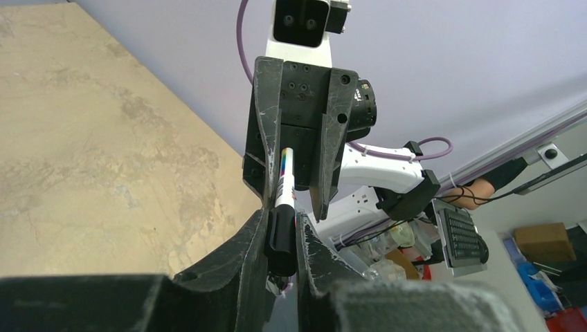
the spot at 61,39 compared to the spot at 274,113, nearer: spot at 274,113
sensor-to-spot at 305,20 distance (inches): 9.3
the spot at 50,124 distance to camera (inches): 21.3
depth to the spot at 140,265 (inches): 20.5
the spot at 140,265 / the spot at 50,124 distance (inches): 12.2
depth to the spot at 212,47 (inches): 30.0
